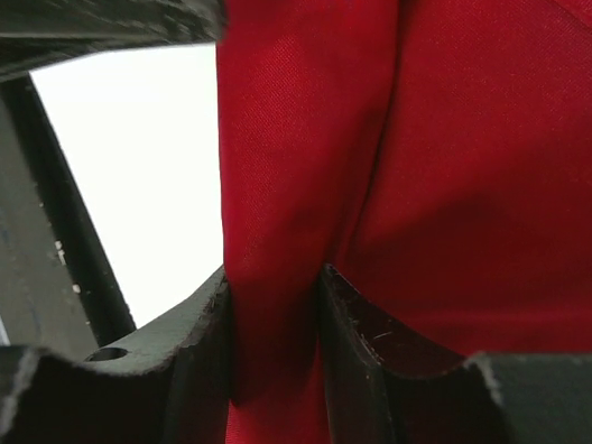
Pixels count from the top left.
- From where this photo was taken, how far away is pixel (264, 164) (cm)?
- I'd say 12.2 cm.
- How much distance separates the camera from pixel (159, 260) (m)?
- That's 0.213 m.
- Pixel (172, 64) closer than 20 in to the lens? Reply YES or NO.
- YES
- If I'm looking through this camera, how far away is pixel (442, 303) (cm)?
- Maybe 13.6 cm.
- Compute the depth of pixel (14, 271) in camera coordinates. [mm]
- Roughly 304 mm from the viewpoint.
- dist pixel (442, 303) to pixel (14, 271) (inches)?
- ~11.7 in
